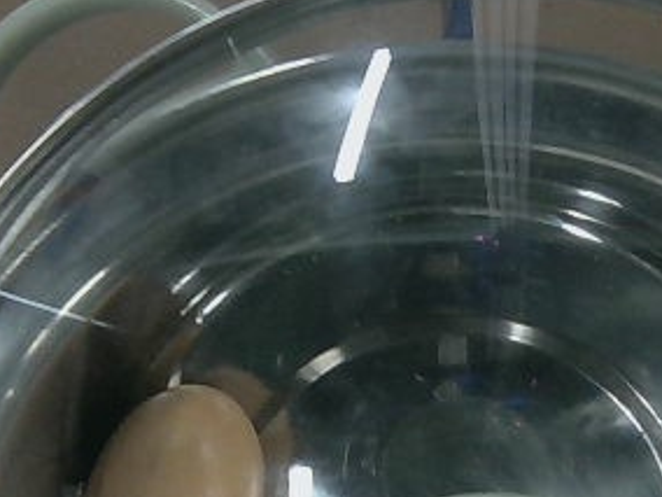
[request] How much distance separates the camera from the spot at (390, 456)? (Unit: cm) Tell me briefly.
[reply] I'd estimate 28.6 centimetres.
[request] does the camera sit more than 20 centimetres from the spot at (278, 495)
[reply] Yes
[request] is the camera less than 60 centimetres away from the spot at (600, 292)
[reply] Yes
